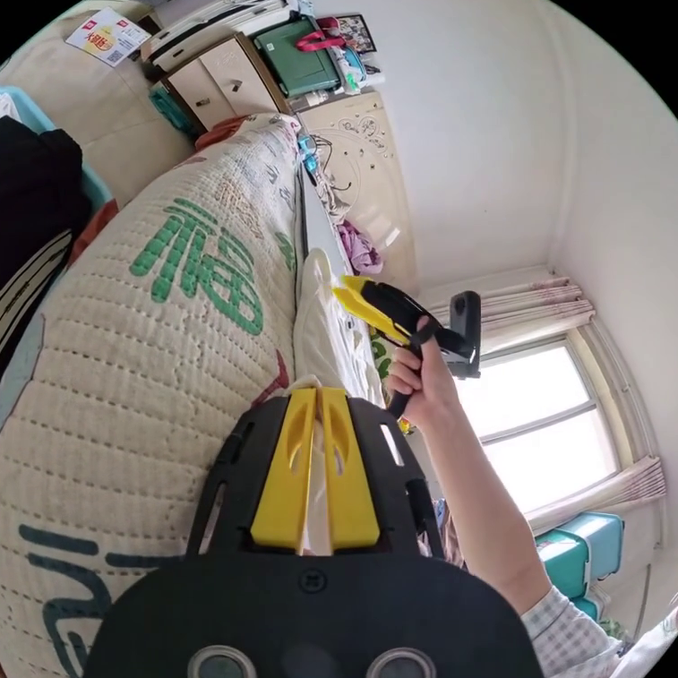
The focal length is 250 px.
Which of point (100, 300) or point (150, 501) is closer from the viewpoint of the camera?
point (150, 501)

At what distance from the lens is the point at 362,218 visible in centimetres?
265.4

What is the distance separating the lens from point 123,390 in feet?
0.297

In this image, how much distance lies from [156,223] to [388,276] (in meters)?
3.417

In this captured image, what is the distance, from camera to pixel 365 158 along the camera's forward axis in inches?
85.44

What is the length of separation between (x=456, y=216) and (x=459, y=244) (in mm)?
444

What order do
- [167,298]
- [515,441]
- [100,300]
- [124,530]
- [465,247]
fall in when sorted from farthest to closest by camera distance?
[465,247], [515,441], [167,298], [100,300], [124,530]

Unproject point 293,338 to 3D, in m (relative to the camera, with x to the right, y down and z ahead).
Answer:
(-0.059, -0.002, 0.325)

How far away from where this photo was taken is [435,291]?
360.9cm

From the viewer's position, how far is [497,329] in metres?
2.878

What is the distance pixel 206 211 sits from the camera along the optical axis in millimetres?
232

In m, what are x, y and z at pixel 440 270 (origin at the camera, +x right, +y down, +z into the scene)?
(1.466, -1.018, 3.484)

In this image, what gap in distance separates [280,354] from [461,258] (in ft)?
12.278

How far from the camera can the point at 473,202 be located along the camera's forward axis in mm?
2644

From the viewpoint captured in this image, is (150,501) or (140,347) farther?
(140,347)

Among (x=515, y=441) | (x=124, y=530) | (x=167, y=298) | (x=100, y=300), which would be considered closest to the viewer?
(x=124, y=530)

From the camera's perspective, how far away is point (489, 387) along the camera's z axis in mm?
2905

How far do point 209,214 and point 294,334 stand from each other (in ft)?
0.591

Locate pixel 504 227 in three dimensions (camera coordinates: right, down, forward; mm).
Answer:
(2218, -1580, 2849)

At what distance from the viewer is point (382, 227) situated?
2824 millimetres

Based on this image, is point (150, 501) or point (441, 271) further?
point (441, 271)

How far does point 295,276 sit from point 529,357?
368.4 centimetres

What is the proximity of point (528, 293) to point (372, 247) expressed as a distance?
7.557ft
